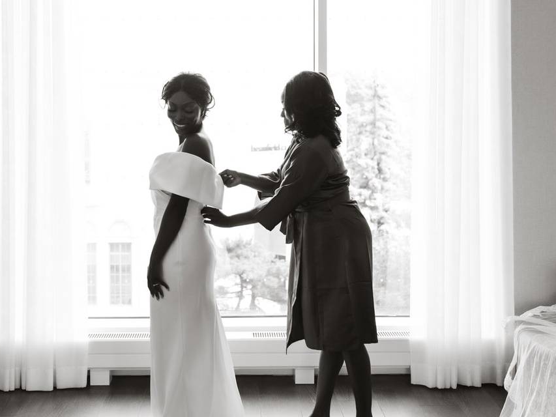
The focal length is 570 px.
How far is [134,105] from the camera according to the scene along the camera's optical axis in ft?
10.3

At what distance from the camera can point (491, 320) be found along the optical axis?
297 centimetres

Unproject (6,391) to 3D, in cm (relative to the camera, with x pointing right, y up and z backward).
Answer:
(-135, -91, -285)

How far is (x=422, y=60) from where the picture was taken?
2907 mm

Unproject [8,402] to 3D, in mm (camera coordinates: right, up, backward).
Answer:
(-1279, -921, -2711)

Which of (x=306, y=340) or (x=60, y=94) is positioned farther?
(x=60, y=94)

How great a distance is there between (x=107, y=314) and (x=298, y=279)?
147cm

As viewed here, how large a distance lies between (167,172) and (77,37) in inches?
52.1

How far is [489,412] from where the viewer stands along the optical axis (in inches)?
103

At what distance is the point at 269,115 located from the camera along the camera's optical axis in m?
3.21

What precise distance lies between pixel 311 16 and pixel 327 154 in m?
1.42

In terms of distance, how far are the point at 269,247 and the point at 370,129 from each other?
109 centimetres

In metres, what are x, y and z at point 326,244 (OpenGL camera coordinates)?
(0.18, -0.13, -2.13)

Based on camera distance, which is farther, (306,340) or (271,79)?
(271,79)

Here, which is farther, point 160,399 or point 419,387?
point 419,387

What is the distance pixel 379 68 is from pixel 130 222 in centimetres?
163

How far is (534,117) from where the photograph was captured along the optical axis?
9.81ft

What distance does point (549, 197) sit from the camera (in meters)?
3.01

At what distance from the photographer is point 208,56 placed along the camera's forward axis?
124 inches

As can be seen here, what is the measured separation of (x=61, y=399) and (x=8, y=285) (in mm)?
622

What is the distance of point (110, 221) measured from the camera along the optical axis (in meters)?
3.17
